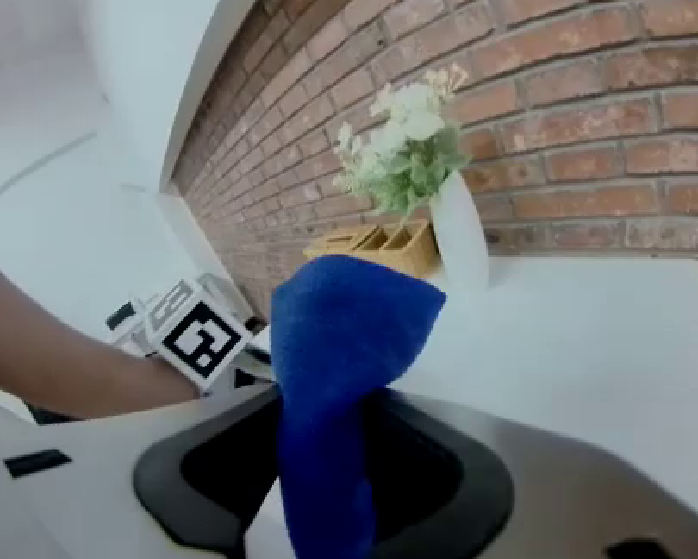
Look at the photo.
Which one is closer to the lens, the blue cloth at (350, 321) or point (93, 171), in this image?
Answer:
The blue cloth at (350, 321).
Please tell me the depth of point (112, 144) as seen from the camera. In cm, please. Round it.
Answer:
145 centimeters.
Tell me the distance from the camera to point (548, 216). In cm, please. Round it.
Answer:
38 centimeters.
